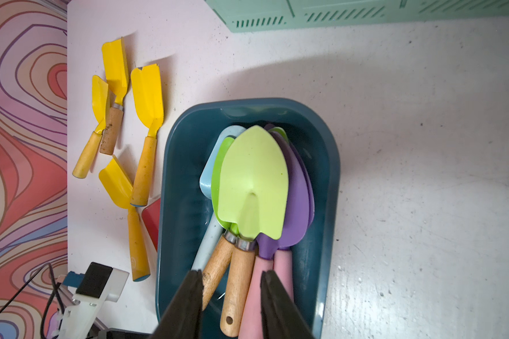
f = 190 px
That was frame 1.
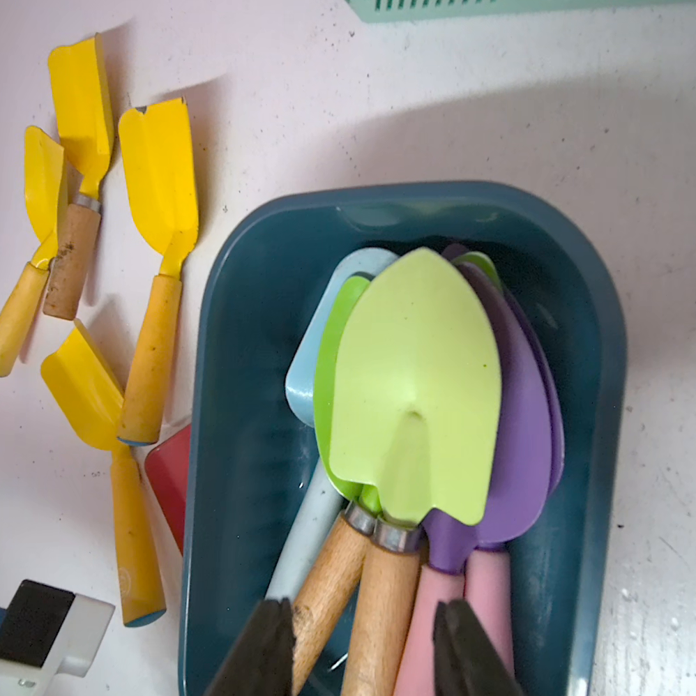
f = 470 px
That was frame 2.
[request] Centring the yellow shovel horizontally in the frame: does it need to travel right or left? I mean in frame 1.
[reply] right
